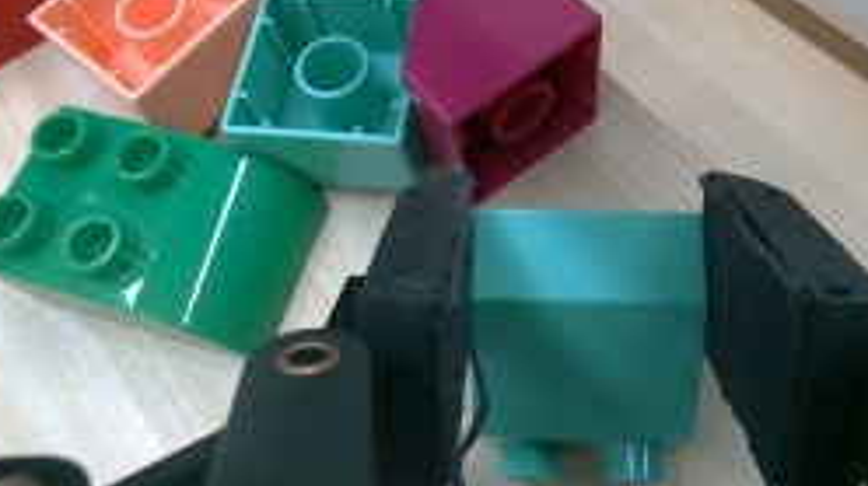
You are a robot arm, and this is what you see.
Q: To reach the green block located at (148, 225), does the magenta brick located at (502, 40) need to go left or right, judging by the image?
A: Left
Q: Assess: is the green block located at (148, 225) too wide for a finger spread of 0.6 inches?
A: Yes
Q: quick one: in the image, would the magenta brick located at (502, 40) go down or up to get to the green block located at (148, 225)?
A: Down
